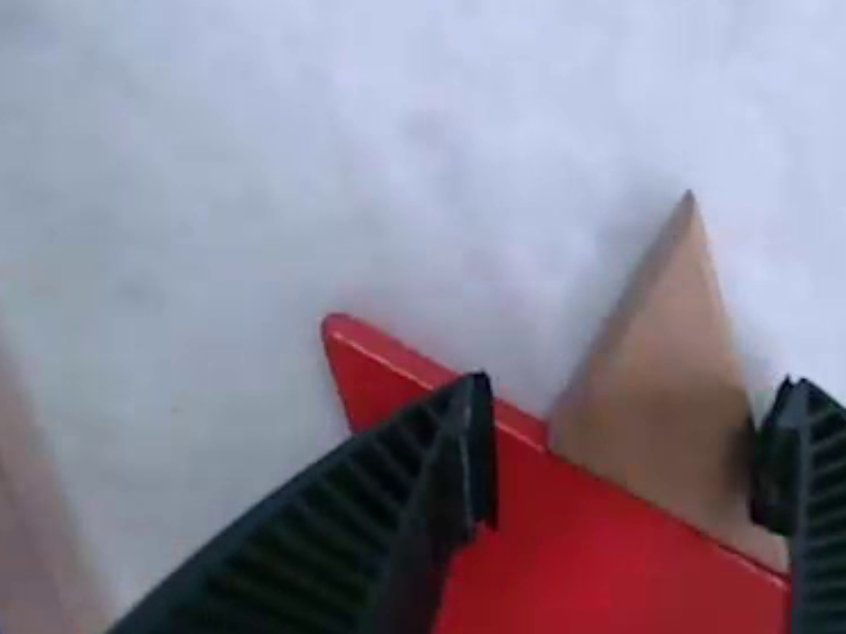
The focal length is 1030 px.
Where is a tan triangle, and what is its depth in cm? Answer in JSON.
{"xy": [662, 359], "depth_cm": 12.2}
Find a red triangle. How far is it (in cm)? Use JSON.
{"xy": [605, 610], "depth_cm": 13.2}
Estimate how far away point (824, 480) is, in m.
0.10
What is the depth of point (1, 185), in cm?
12.6
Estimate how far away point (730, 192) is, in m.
0.12
